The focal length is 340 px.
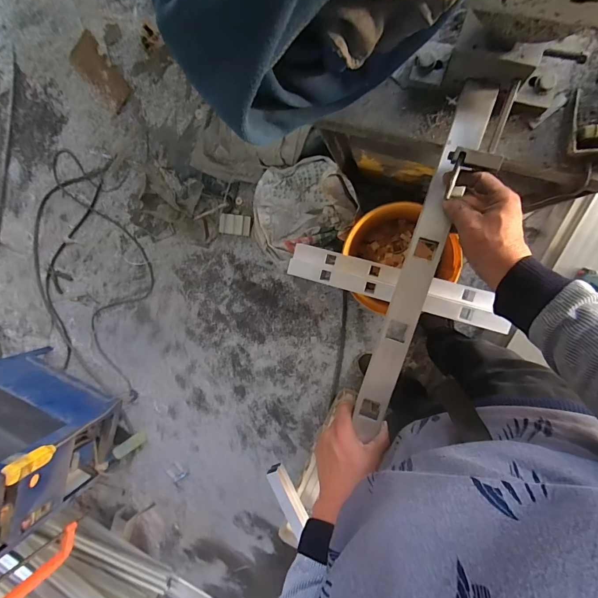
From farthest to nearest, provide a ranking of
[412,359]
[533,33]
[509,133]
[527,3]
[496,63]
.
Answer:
[412,359], [509,133], [496,63], [533,33], [527,3]

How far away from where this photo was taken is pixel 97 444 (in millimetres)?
1426

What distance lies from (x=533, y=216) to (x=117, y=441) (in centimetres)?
182.1

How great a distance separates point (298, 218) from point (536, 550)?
0.963 metres

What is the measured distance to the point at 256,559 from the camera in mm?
1445

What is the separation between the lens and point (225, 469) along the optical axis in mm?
1445

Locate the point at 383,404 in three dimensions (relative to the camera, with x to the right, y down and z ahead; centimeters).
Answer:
(11.6, 14.6, 46.8)

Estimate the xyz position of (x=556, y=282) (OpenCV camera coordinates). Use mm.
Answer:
(260, -16, 345)

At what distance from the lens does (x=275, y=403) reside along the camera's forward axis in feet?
4.500

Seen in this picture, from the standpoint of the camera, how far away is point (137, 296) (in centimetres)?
147.3

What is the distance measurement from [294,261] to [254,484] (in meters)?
1.065

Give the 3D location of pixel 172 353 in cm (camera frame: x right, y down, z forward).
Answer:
(-53.7, 23.5, 146.4)

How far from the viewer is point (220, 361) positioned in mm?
1414

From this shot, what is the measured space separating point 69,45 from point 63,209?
60.4cm

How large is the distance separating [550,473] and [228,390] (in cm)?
126.7

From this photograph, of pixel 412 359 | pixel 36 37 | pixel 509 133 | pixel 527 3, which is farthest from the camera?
pixel 36 37

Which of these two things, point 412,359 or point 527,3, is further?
point 412,359

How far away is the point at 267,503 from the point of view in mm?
1449

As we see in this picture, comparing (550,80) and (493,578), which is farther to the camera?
(550,80)

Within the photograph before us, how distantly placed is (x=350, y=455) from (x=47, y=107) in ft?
5.811

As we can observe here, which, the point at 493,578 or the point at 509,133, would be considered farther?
the point at 509,133

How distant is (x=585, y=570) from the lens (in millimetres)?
153

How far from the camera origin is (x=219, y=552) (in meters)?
1.511
